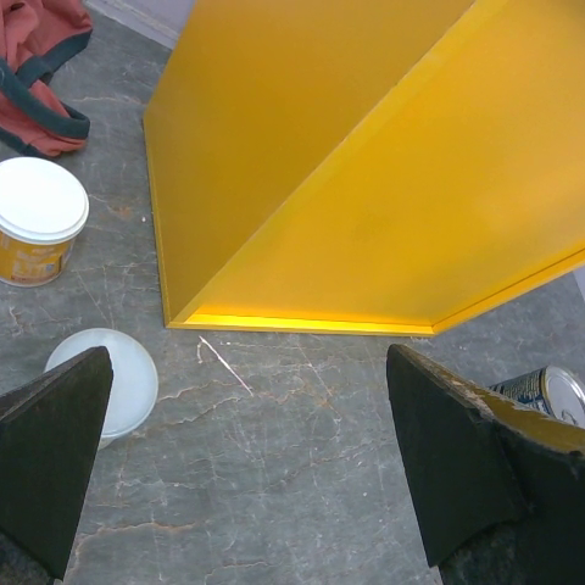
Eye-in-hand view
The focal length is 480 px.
If the white-lidded orange can near [33, 200] were nudged away from the picture's centre line, which way would it travel, left or right?
Options: right | left
left
True or false: from the camera, it is false that the short pale-lidded can near [551, 390] is left of the white-lidded orange can near [33, 200]?
Options: true | false
true
If depth is the z coordinate along the optical axis, pointing away from the lens, is the depth of the short pale-lidded can near [551, 390] higher than that of the white-lidded orange can near [33, 200]?
Options: no | yes
yes
Should the photographer's focus distance for the white-lidded orange can near [33, 200] be set nearer or farther compared with that for the short pale-lidded can near [551, 390]?
Options: nearer | farther
nearer
